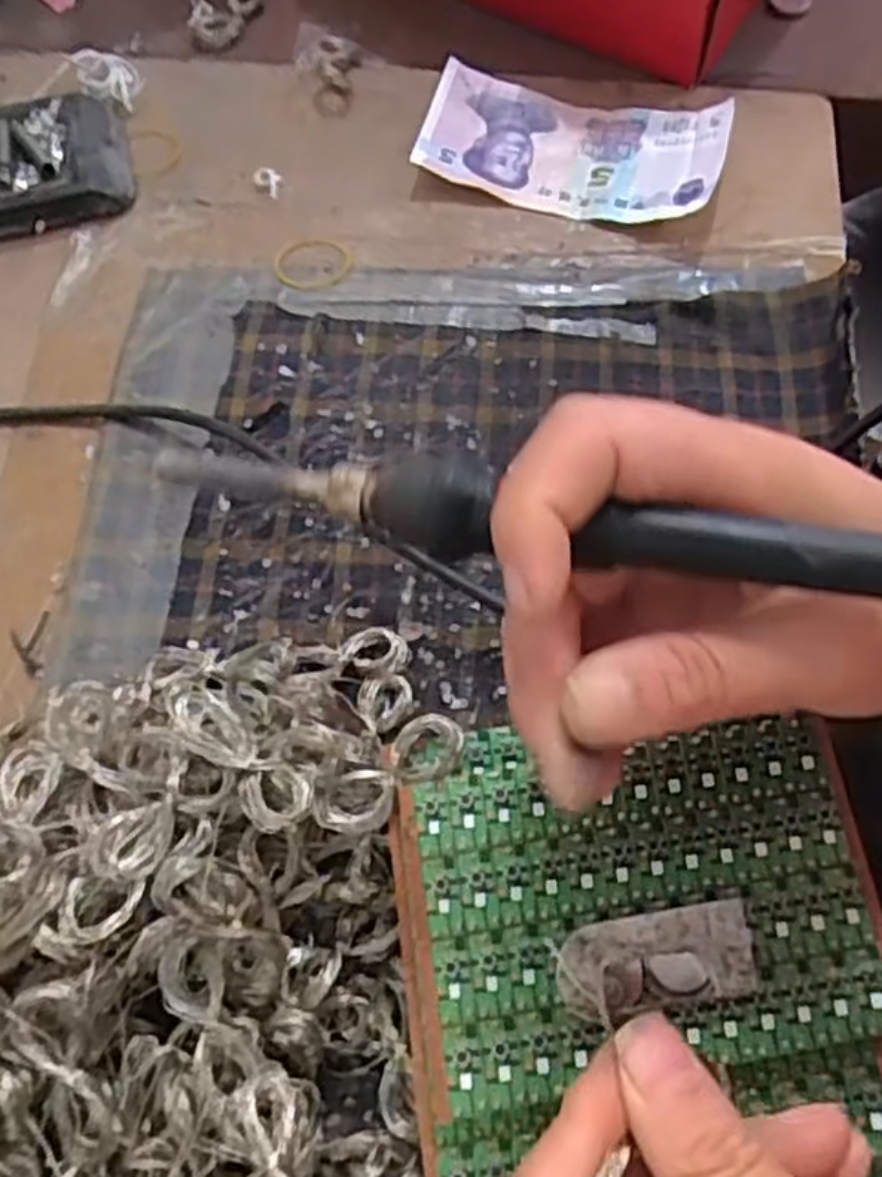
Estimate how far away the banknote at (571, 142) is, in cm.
41.9
